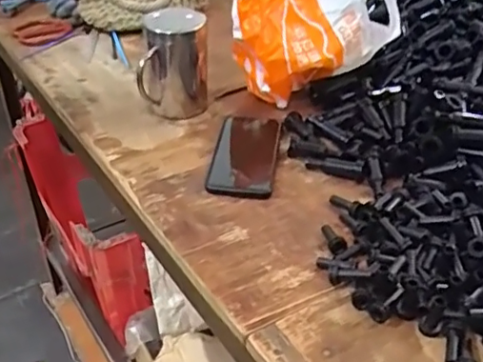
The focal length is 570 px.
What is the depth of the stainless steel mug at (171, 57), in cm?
73.7
